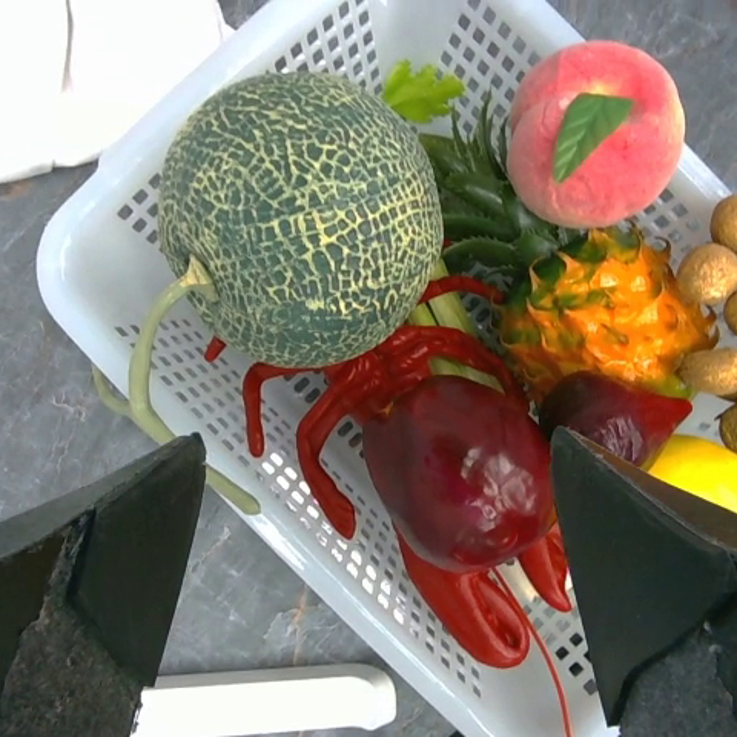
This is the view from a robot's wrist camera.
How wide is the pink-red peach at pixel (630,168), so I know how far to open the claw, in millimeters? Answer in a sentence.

The pink-red peach at pixel (630,168) measures 67 millimeters across.

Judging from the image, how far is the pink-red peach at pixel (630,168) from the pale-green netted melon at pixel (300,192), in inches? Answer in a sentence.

The pink-red peach at pixel (630,168) and the pale-green netted melon at pixel (300,192) sit about 5.1 inches from each other.

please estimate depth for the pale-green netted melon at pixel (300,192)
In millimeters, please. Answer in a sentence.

Measured from the camera, the pale-green netted melon at pixel (300,192) is 202 millimeters away.

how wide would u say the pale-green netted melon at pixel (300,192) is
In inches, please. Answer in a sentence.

Width-wise, the pale-green netted melon at pixel (300,192) comes in at 4.3 inches.

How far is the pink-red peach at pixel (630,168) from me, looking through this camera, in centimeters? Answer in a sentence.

The pink-red peach at pixel (630,168) has a depth from the camera of 23.3 centimeters.

